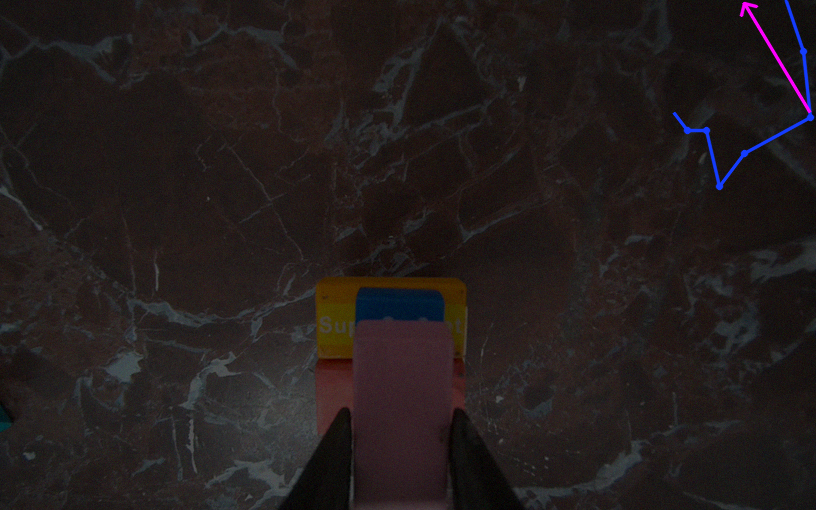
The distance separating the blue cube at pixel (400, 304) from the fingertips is 1.4 inches.
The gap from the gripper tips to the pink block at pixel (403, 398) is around 0.7 inches.
